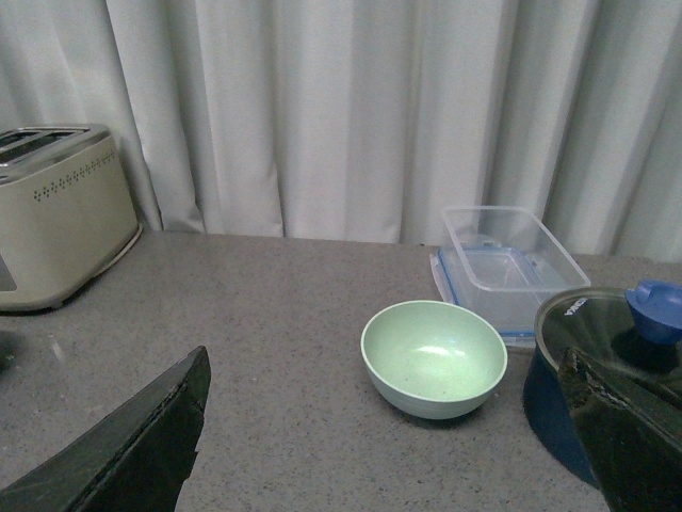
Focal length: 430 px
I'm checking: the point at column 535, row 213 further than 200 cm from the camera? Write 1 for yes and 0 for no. 0
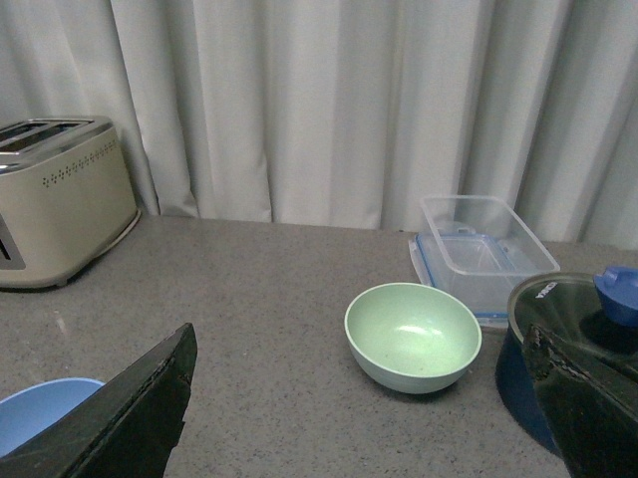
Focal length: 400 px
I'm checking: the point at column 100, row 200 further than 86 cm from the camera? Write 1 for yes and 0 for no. 0
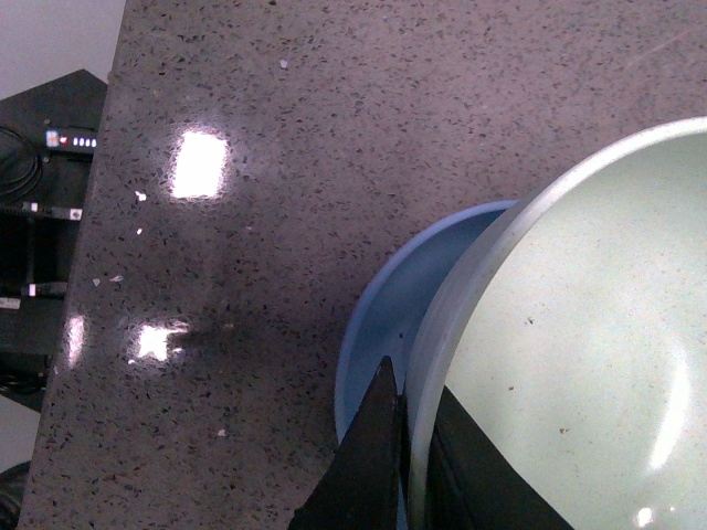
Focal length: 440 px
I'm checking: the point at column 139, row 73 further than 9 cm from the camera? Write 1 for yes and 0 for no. 1
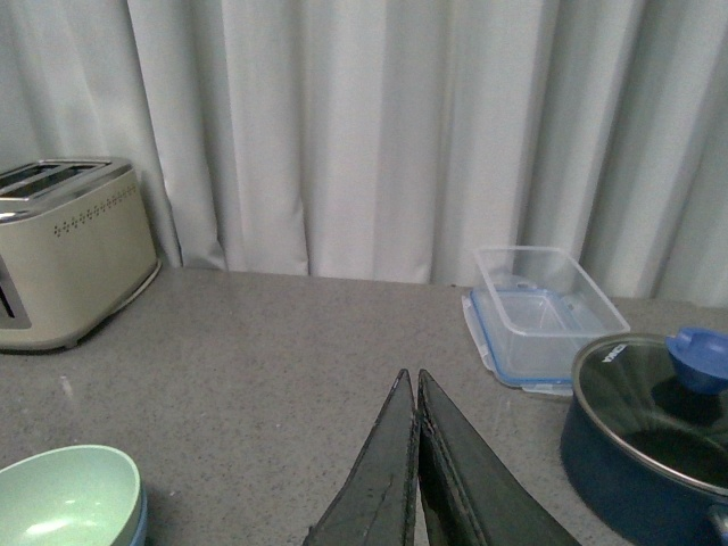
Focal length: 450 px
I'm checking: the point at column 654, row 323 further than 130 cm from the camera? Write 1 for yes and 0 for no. 0
